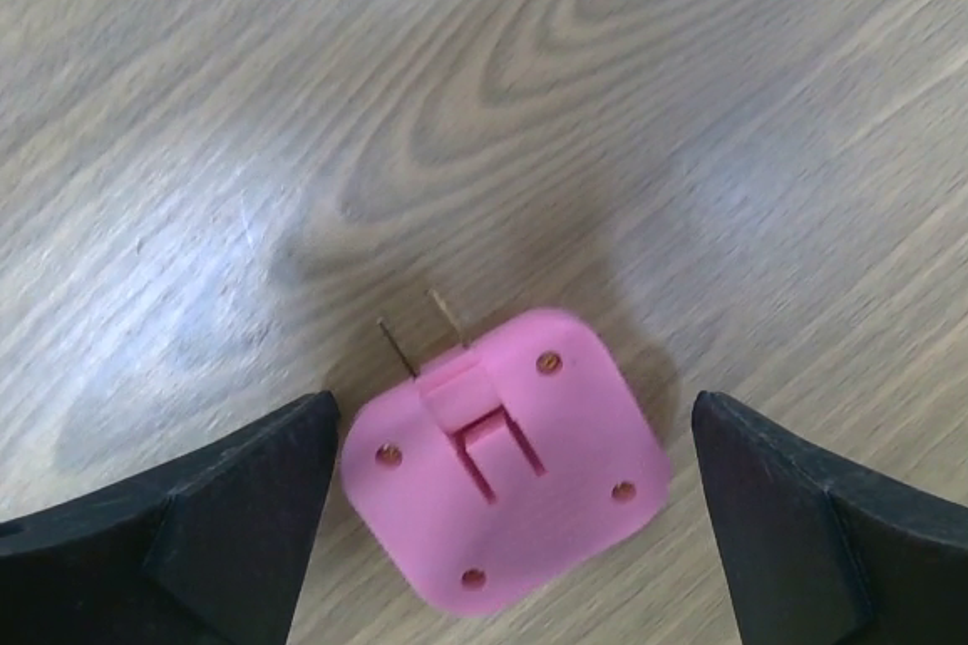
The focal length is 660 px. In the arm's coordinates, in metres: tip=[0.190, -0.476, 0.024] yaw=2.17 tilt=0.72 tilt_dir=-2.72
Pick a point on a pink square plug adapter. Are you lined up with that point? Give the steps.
Pink square plug adapter: at (508, 464)
Where the gripper would land if it went straight down: (514, 404)
Gap right in the picture ≈ -0.003 m
Gap up in the picture ≈ -0.011 m
Picture right, in the arm's axes = (cos(yaw), sin(yaw)) = (cos(2.17), sin(2.17)) = (-0.564, 0.826)
Picture up, in the arm's axes = (-sin(yaw), cos(yaw)) = (-0.826, -0.564)
Move = gap right * picture right + gap up * picture up = -0.003 * (-0.564, 0.826) + (-0.011) * (-0.826, -0.564) = (0.011, 0.004) m
Goal = tip + move = (0.190, -0.476) + (0.011, 0.004) = (0.201, -0.472) m
Distance to move = sqrt(0.011^2 + 0.004^2) = 0.012 m
Lined up (within 0.02 m)? 0.012 < 0.02, so yes
